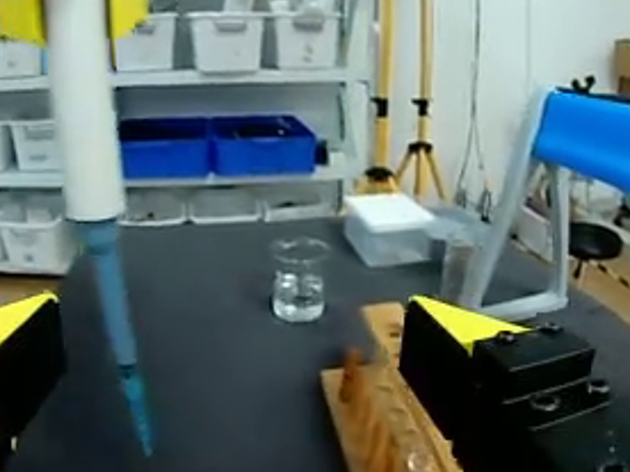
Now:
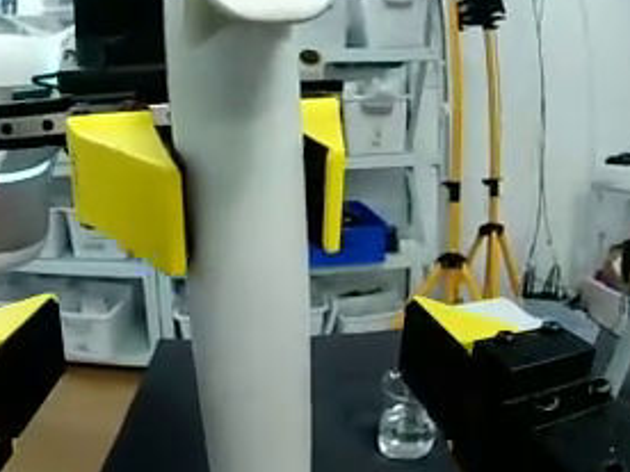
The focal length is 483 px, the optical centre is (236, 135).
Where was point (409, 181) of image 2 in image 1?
[342, 98]
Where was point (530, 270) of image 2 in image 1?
[461, 192]
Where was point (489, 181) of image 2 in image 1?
[419, 101]
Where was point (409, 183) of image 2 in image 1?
[342, 100]
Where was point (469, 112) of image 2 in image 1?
[399, 34]
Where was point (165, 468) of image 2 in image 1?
[88, 324]
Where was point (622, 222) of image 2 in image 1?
hidden
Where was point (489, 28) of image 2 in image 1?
out of view
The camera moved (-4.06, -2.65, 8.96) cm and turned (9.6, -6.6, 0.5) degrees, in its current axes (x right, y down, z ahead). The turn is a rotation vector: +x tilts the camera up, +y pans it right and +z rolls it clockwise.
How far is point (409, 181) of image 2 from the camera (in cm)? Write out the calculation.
Same point in image 1: (342, 98)
Lens distortion: too large to triangulate
Estimated depth ≈ 226.1 cm
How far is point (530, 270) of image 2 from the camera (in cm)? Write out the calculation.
Same point in image 1: (461, 192)
Lens distortion: too large to triangulate
Estimated depth ≈ 228.4 cm
